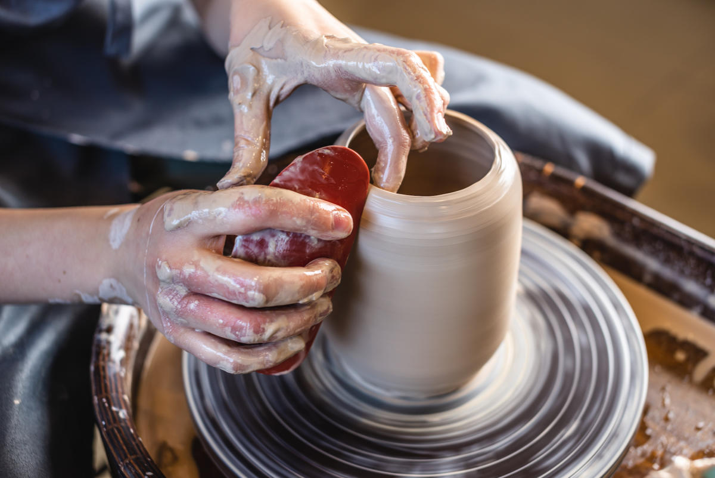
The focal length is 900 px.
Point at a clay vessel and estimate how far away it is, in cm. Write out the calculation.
Pixel: (431, 265)
Opposite edges: (392, 392), (476, 122)
Size in pixels = √((476 - 392)² + (392 - 122)²) = 283 px
Actual size ≈ 13.5 cm
Distance from the camera = focal length · actual size / size in pixels = 900 · 13.5 / 283 = 42.9 cm
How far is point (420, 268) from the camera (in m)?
0.416
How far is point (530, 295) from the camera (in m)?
0.535
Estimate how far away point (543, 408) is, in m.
0.470
